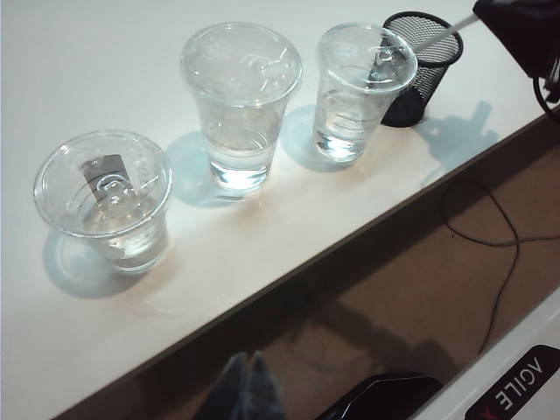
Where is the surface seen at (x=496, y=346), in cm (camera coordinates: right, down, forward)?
(20.8, 13.5, 39.7)

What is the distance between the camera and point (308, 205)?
16.99 inches

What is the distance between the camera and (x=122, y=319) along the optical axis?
13.78 inches

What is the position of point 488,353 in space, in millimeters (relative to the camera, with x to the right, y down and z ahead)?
(198, 140, 393)

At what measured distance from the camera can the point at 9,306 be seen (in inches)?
13.57

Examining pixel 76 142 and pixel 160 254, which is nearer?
pixel 76 142

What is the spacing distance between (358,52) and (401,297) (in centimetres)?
93.9

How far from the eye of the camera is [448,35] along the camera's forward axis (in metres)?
0.452

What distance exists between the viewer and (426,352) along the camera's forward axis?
1109 mm

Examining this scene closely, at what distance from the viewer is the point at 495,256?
50.64 inches

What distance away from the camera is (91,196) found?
301 mm

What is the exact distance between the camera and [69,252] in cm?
37.5

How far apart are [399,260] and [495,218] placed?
0.402m

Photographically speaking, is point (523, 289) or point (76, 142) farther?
point (523, 289)

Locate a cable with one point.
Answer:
(499, 227)

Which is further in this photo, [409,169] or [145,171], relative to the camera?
[409,169]

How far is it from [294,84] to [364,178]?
179 millimetres

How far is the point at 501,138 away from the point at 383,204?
0.667 feet
